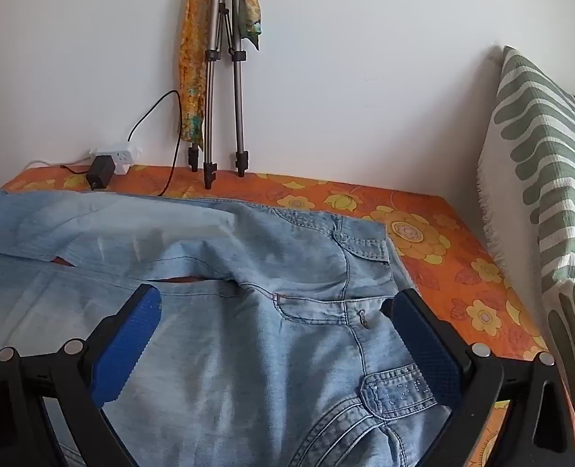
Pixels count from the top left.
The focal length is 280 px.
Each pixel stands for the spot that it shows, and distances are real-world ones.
how far is it the spot at 304,409 to the spot at 495,166
557mm.
What's the difference between how far the spot at 380,188 is and how far the spot at 159,277 is from the camera?
310mm.
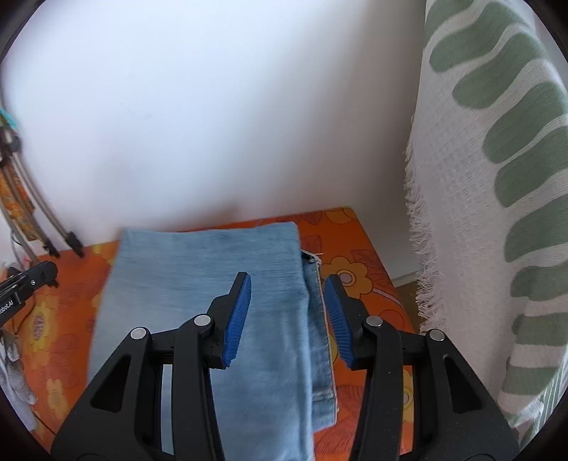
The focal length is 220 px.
how far is it the spot at 394,157 to the spot at 317,170
124mm.
What's the difference between how far the spot at 317,170 is and how far the spot at 280,250 is from the camera?
74mm.
